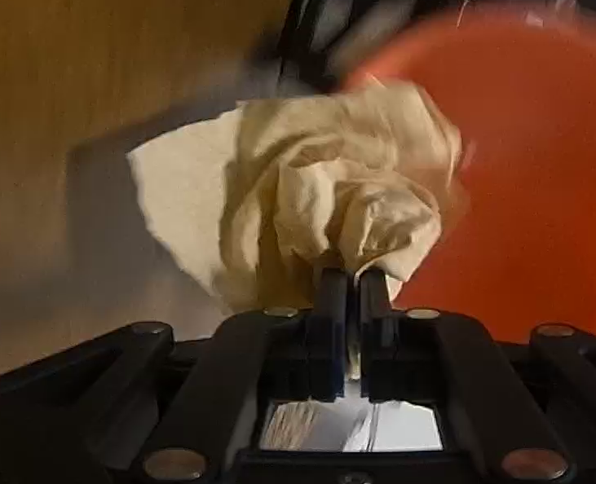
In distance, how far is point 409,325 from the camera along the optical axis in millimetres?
102

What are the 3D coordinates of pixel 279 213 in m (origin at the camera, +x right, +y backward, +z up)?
(-0.004, -0.131, 0.006)

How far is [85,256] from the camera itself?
141 mm

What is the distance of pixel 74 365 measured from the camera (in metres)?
0.08

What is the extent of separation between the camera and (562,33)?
0.458 feet

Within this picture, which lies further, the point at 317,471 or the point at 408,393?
the point at 408,393

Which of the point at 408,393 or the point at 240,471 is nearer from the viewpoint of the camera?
the point at 240,471

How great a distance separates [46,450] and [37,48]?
0.06m

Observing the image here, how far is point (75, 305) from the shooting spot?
0.15 metres

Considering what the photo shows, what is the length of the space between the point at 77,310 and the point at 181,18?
7.7 cm

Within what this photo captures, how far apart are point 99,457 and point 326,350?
46 millimetres

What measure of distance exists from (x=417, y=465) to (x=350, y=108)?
0.10m

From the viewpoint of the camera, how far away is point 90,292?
0.498 feet

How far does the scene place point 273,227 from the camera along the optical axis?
13.3 cm

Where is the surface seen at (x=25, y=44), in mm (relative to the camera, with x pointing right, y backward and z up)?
(-45, -89, 31)

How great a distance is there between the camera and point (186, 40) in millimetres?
137

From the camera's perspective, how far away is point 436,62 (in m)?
0.15

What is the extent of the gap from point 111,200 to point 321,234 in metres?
0.05

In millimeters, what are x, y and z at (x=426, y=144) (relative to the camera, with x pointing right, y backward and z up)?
(30, -141, 23)

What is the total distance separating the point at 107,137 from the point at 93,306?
52 millimetres
